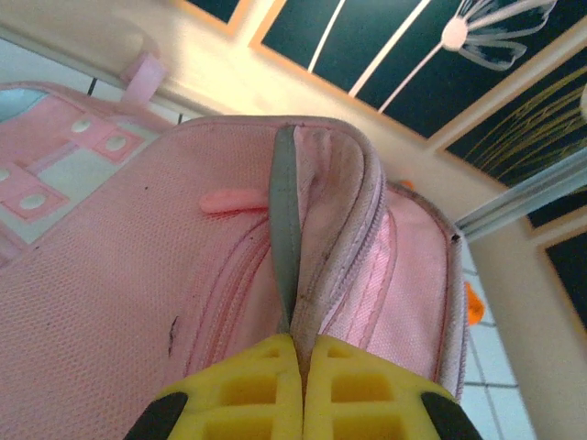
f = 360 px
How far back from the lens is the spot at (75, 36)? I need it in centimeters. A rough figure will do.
40cm
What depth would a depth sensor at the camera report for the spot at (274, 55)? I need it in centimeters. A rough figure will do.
44cm
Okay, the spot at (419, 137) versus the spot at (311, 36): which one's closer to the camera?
The spot at (311, 36)
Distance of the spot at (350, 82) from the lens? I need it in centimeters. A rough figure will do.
48cm
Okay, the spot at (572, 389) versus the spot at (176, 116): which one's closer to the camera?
The spot at (176, 116)
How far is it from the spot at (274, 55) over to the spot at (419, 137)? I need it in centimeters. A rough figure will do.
27cm
